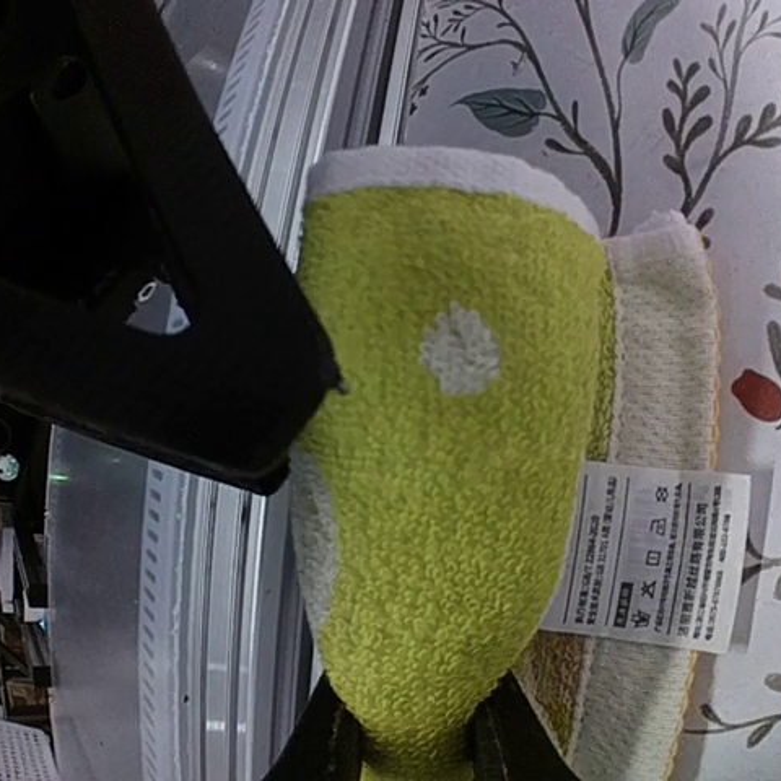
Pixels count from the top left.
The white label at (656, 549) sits 4.8 centimeters from the gripper's fingertips.
